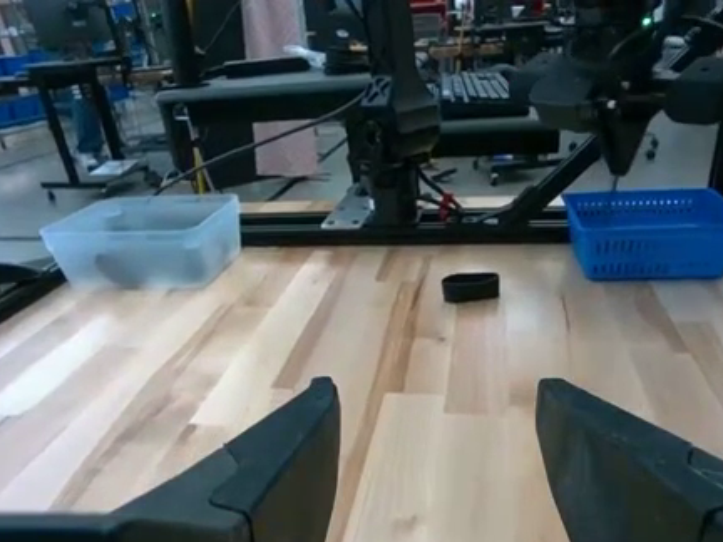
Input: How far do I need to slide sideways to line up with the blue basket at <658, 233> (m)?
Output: Around 0.225 m to the right.
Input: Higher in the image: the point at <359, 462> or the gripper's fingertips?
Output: The gripper's fingertips are higher in the image.
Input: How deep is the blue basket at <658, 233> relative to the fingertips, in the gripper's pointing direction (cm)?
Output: 37.5 cm.
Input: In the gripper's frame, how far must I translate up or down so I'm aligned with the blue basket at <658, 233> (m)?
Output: The gripper should go 0.047 m down.
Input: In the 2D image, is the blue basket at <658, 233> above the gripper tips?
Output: Yes.
